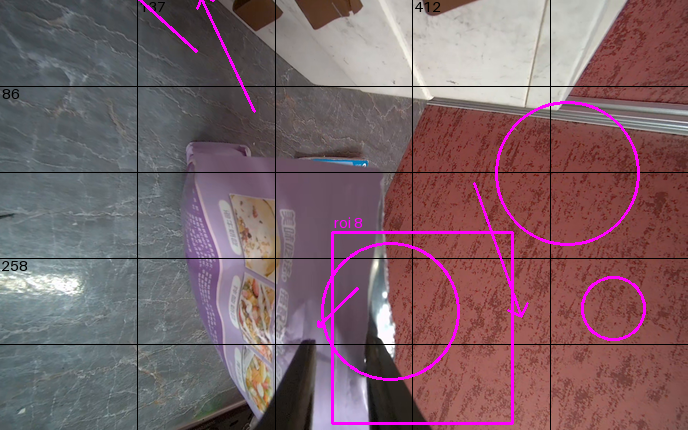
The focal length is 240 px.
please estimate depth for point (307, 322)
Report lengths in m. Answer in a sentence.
The z-distance from the camera to point (307, 322) is 0.106 m.
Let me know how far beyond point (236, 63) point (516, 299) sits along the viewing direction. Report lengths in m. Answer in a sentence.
From the camera, point (516, 299) is more distant than point (236, 63) by 0.239 m.
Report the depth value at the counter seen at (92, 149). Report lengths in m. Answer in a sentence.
The counter seen at (92, 149) has a depth from the camera of 0.175 m.
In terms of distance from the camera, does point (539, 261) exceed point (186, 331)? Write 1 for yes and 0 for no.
1
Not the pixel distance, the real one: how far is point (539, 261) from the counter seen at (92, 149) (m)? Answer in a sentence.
Taking depth into account, point (539, 261) and the counter seen at (92, 149) are 0.652 m apart.
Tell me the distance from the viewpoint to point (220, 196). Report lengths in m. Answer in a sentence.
The camera sees point (220, 196) at a depth of 0.155 m.
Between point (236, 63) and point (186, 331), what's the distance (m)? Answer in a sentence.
Taking depth into account, point (236, 63) and point (186, 331) are 0.281 m apart.
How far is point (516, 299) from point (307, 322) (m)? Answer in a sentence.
Measured in 3D, the distance from point (516, 299) to point (307, 322) is 0.522 m.
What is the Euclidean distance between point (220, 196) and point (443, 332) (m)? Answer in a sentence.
The Euclidean distance from point (220, 196) to point (443, 332) measures 0.524 m.
